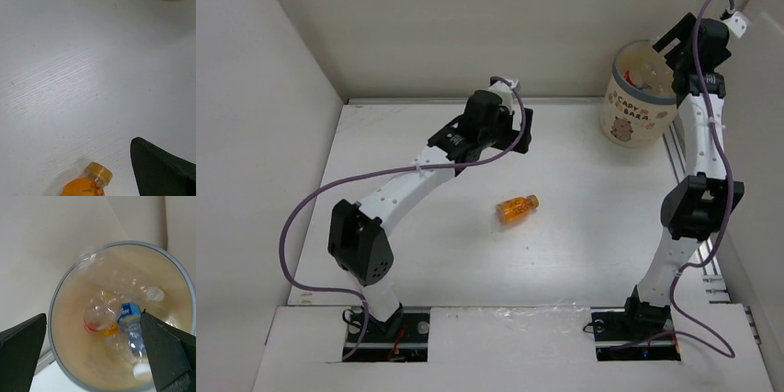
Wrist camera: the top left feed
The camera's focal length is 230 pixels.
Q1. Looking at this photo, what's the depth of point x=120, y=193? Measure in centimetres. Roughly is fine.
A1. 38 centimetres.

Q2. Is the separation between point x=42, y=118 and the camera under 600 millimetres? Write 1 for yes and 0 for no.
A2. 1

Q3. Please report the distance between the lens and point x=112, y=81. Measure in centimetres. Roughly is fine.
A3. Maybe 43 centimetres.

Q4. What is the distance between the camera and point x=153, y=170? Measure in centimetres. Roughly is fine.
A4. The depth is 11 centimetres.

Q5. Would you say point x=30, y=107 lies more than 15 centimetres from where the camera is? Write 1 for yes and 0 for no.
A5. 1

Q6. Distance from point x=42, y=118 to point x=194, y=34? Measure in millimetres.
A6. Straight line: 351 millimetres.

